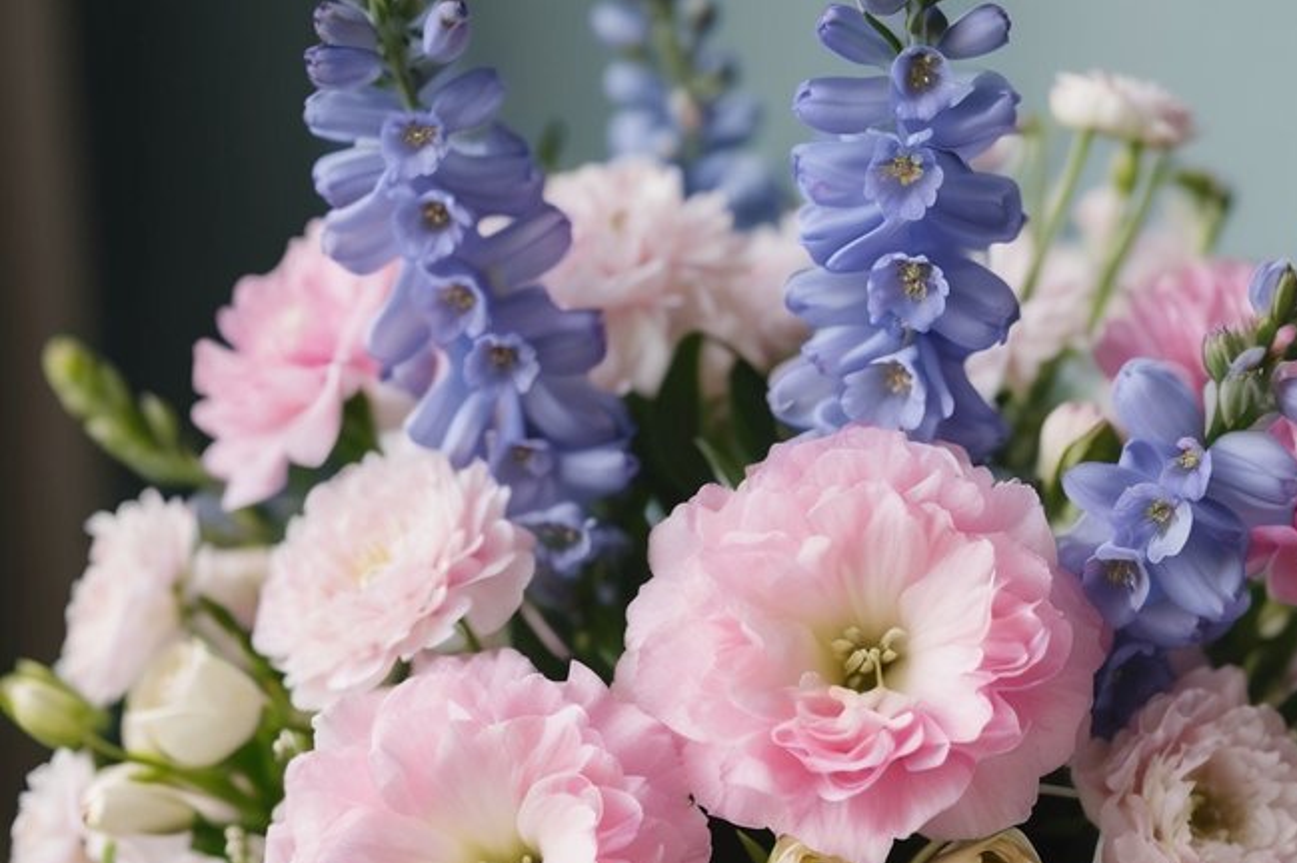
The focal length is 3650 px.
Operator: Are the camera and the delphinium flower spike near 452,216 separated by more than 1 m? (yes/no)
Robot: no
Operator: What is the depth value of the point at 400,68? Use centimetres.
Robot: 61.0 cm
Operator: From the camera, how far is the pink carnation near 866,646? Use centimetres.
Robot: 58.8 cm
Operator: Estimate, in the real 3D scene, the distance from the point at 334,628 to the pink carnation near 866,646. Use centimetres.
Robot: 9.2 cm
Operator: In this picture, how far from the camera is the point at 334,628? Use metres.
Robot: 0.611 m
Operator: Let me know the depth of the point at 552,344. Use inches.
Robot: 24.6 in
